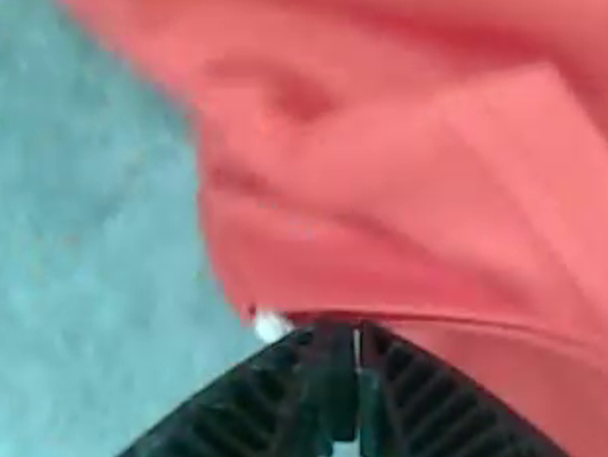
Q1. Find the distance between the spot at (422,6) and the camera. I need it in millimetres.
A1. It's roughly 134 mm from the lens.

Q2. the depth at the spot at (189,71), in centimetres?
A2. 14.2 cm.

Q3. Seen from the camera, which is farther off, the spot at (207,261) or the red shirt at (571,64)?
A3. I'd go with the spot at (207,261).

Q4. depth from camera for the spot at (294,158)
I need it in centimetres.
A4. The depth is 14.3 cm.

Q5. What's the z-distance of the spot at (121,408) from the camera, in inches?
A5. Depth: 7.4 in.

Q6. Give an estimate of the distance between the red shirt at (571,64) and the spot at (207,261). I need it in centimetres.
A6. ~7.5 cm

